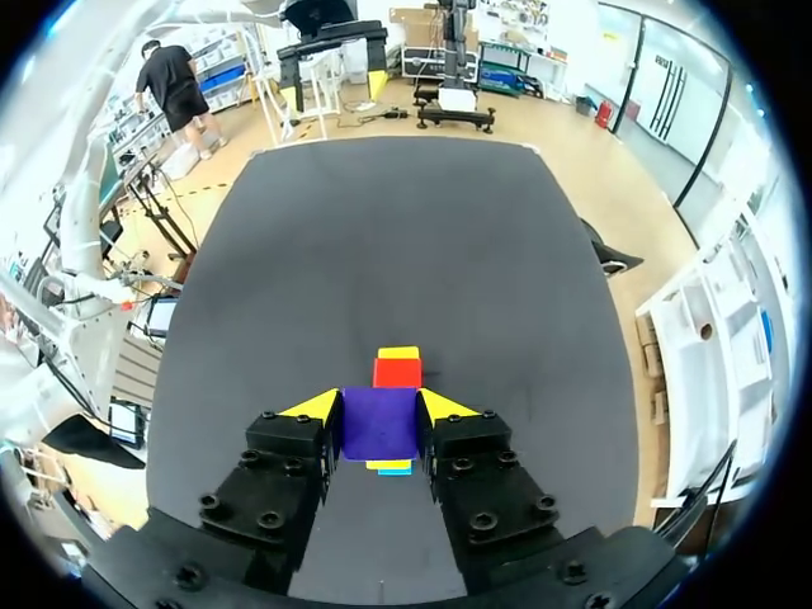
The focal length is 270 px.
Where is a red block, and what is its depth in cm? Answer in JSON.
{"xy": [390, 373], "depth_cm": 15.9}
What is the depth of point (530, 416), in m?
0.24
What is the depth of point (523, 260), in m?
0.33
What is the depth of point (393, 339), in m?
0.29
